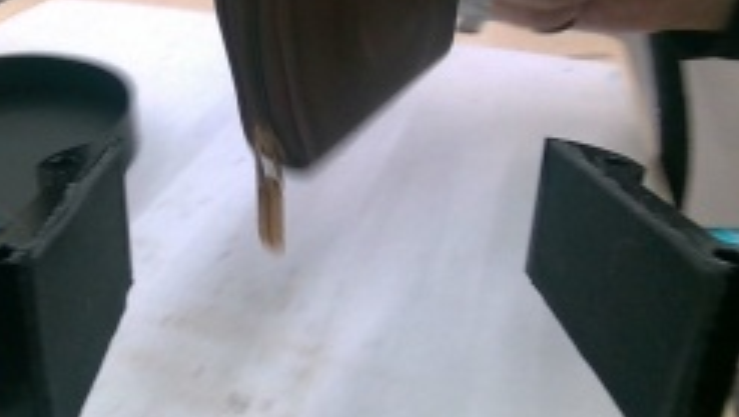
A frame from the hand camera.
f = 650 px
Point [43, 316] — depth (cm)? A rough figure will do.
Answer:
roughly 7 cm
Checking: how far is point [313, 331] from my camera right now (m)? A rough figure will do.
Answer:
roughly 0.27 m
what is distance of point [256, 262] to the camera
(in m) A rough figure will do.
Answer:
roughly 0.30 m
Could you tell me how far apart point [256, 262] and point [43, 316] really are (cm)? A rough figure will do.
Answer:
roughly 23 cm
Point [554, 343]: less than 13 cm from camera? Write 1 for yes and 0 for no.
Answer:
0
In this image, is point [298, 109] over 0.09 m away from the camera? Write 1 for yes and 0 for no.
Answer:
1
